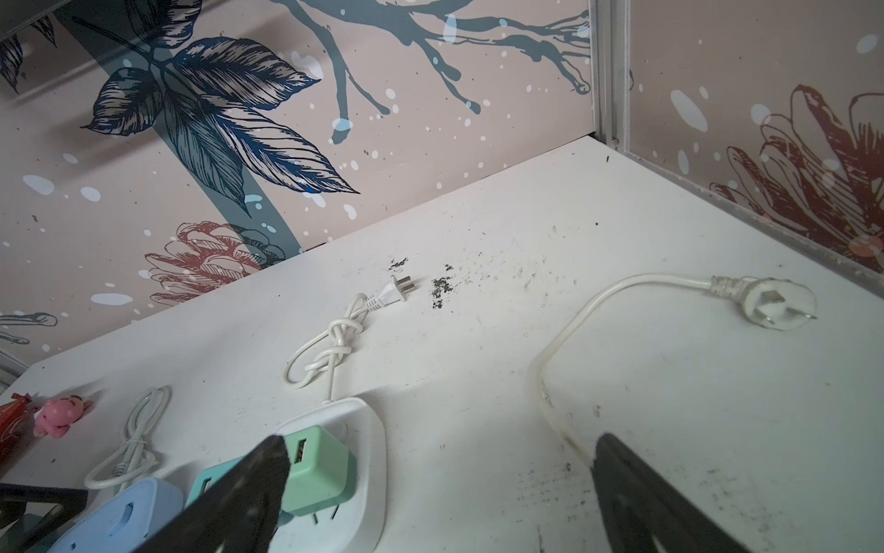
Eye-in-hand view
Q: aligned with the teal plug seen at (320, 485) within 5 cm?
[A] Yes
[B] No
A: B
